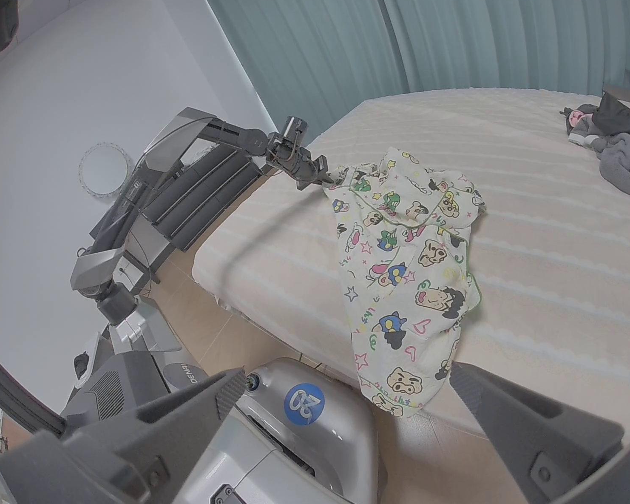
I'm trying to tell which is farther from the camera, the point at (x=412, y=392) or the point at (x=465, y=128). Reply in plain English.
The point at (x=465, y=128) is further.

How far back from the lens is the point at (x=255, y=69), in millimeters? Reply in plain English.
Around 1900 millimetres.

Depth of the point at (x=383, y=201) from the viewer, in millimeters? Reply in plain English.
426 millimetres.

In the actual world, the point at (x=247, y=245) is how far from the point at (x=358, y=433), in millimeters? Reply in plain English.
Approximately 527 millimetres.

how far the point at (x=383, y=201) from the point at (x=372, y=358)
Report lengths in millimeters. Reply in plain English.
It's about 298 millimetres.

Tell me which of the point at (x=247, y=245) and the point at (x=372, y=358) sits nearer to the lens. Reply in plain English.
The point at (x=372, y=358), it seems.

